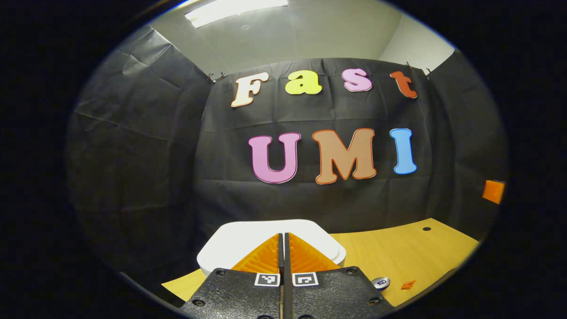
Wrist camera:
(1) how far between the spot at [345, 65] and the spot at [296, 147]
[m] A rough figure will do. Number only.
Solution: 0.74
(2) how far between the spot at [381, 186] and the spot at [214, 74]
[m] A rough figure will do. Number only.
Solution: 1.56
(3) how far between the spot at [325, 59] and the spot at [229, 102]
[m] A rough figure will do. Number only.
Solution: 0.77
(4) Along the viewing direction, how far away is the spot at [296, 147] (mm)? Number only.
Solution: 745
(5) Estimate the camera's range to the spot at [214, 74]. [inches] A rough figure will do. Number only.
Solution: 39
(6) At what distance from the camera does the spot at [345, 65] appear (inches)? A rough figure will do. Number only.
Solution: 29
